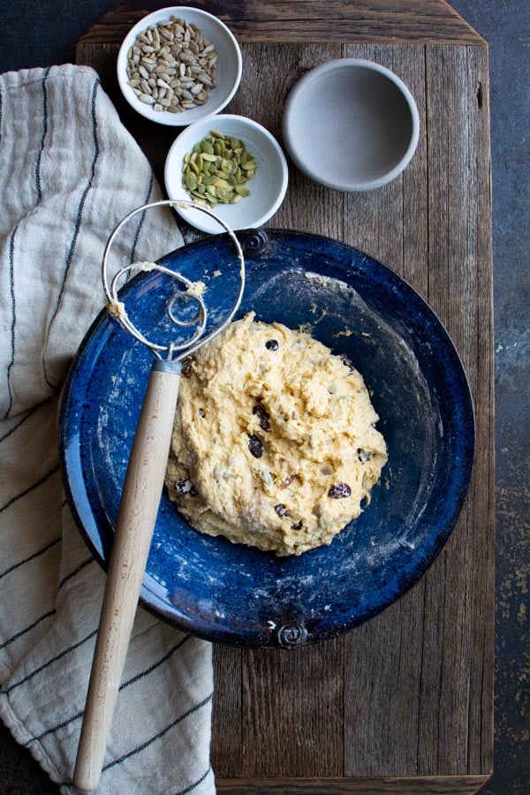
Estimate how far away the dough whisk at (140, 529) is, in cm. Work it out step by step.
Edge pixels: (133, 209), (100, 779)
Actual span ≈ 31.7 cm
Apparent span = √((133 - 100)² + (779 - 209)²) = 571 px
Focal length ≈ 1170 px
Depth = focal length · actual span / apparent span = 1170 · 31.7 / 571 = 65.0 cm
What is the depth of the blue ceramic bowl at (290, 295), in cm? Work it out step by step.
Edge pixels: (269, 229), (269, 646)
Actual span ≈ 26.7 cm
Apparent span = 646 - 229 = 417 px
Depth = focal length · actual span / apparent span = 1170 · 26.7 / 417 = 74.9 cm
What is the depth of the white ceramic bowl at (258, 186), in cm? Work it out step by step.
Edge pixels: (164, 174), (288, 174)
Actual span ≈ 8.6 cm
Apparent span = 288 - 164 = 124 px
Depth = focal length · actual span / apparent span = 1170 · 8.6 / 124 = 81.1 cm
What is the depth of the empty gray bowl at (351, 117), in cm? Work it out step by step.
Edge pixels: (282, 125), (420, 125)
Actual span ≈ 9.5 cm
Apparent span = 420 - 282 = 138 px
Depth = focal length · actual span / apparent span = 1170 · 9.5 / 138 = 80.5 cm
